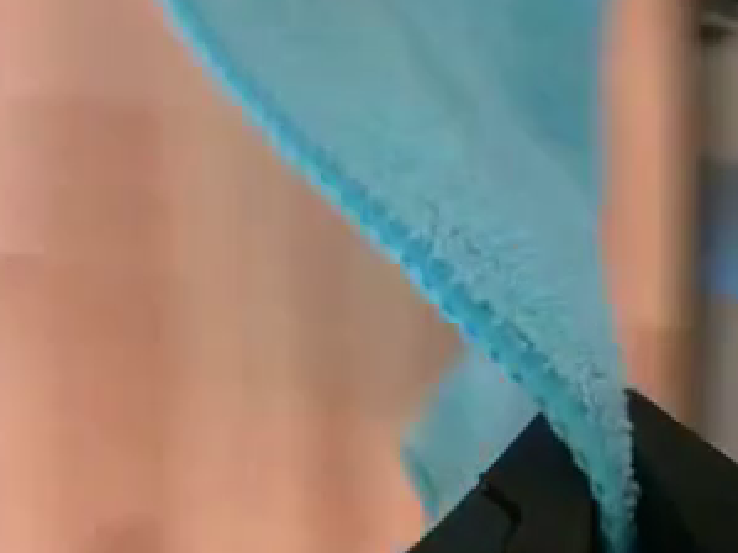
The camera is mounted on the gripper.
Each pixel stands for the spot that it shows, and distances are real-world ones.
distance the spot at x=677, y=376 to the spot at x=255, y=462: 21 cm
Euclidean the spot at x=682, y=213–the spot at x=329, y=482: 21 cm
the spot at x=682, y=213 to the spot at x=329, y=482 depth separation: 6 cm
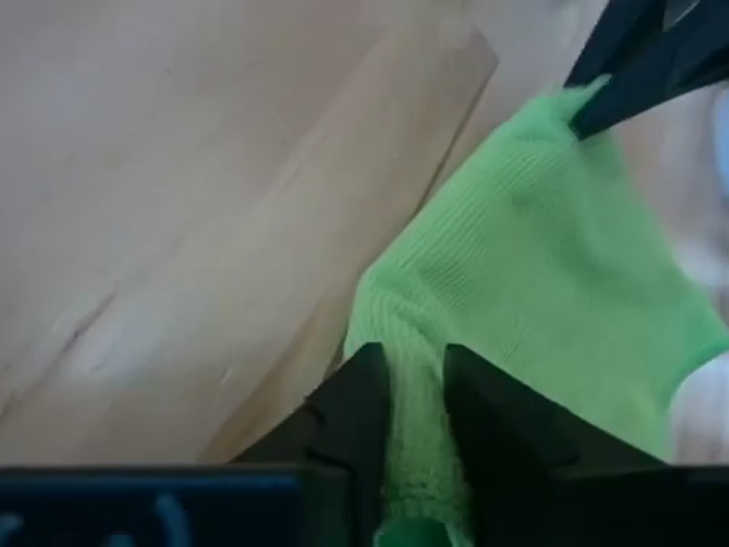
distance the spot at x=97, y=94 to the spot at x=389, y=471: 9 cm
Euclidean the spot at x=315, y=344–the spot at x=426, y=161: 7 cm
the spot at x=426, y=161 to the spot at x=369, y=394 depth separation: 8 cm
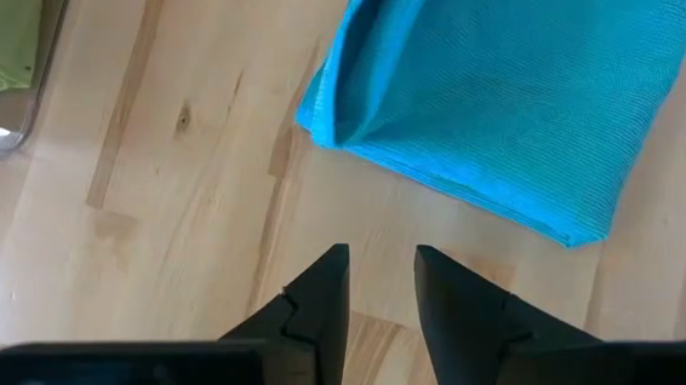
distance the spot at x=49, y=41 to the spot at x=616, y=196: 35 cm
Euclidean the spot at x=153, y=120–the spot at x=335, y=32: 13 cm
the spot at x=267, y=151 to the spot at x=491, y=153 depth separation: 4 cm
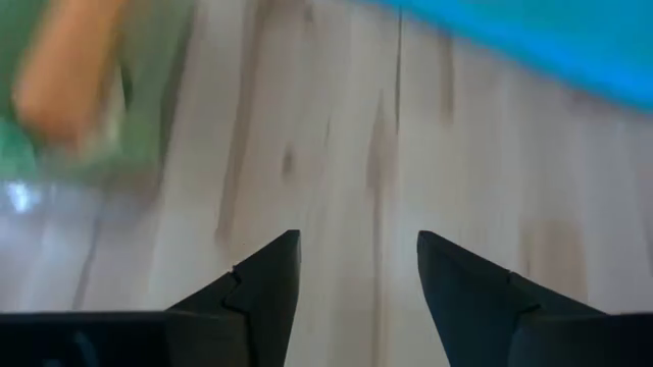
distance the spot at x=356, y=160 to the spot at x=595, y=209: 18 cm
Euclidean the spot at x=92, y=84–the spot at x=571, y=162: 32 cm
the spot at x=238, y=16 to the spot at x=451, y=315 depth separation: 22 cm
